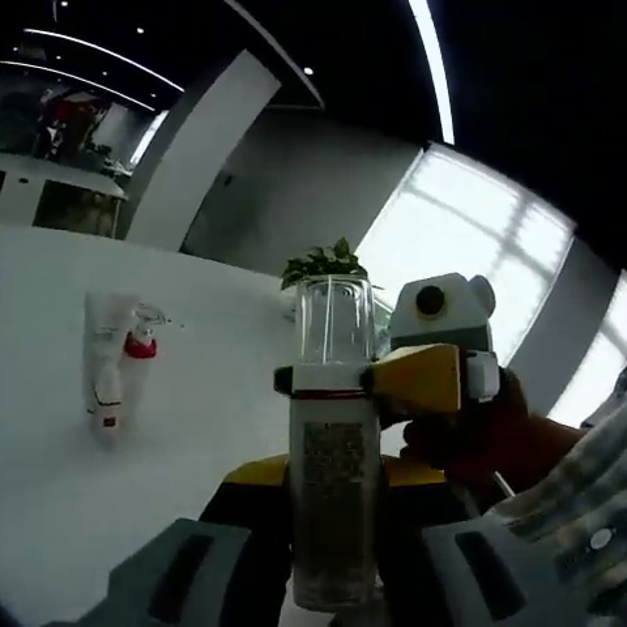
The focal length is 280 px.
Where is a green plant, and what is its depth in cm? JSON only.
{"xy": [325, 264], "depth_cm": 105.9}
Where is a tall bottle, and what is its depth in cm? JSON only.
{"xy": [332, 510], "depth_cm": 8.0}
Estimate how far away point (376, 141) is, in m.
2.339
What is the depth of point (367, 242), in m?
2.469
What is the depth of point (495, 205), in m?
1.988
